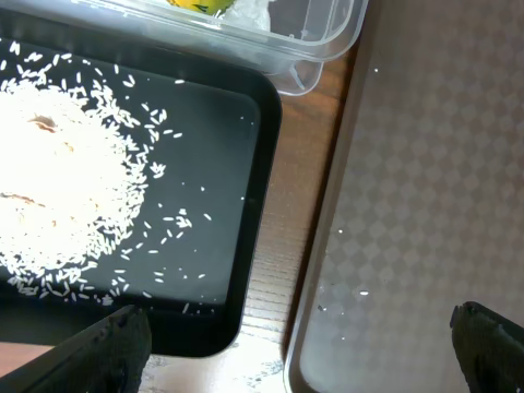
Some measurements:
Tell me whether the black tray at pixel (224, 107) is left or right of the end effector.
[A] right [B] left
Answer: B
How far forward until the jaws are level with the black tray at pixel (224, 107)?
[A] 7.1 inches [B] 2.9 inches [C] 4.6 inches [D] 1.9 inches
Answer: A
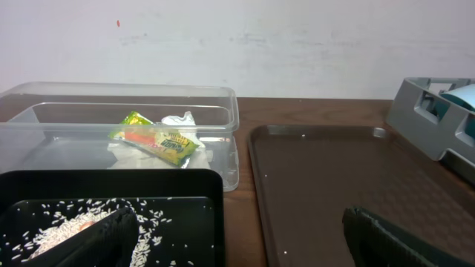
Tell me whether the black tray at pixel (32, 188) is left or right of the end effector.
[A] right [B] left
Answer: B
How far forward until the jaws are level with the black tray at pixel (32, 188)?
[A] 24.1 inches [B] 6.5 inches [C] 12.5 inches [D] 46.5 inches
Answer: B
